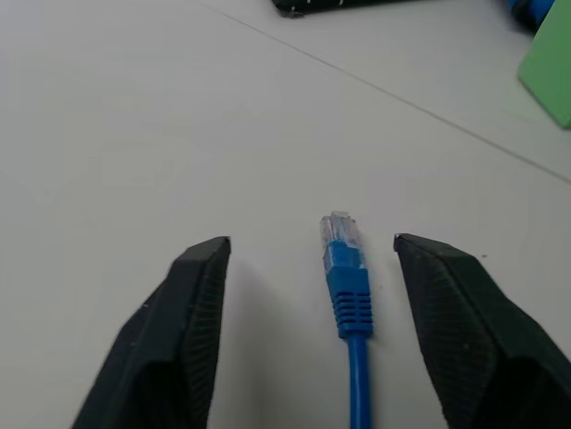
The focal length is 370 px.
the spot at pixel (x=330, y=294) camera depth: 4 in
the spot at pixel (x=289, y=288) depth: 5 in
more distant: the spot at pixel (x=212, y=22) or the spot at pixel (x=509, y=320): The spot at pixel (x=212, y=22)
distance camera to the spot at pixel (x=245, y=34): 9 in
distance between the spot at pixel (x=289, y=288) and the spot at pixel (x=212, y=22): 8 in
